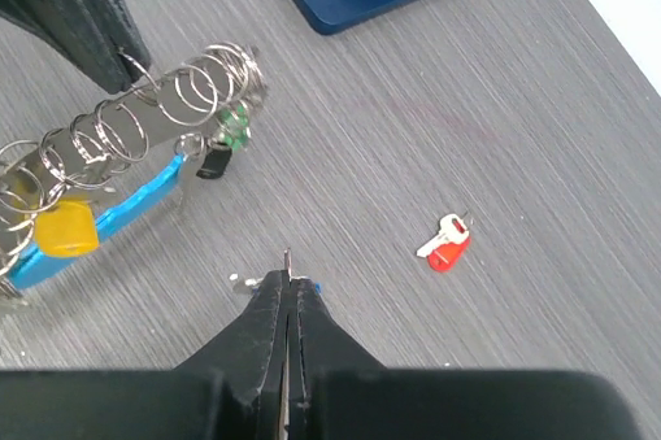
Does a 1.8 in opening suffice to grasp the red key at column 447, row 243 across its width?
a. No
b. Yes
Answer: b.
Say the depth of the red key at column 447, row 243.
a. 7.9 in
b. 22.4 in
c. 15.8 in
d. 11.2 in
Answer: c.
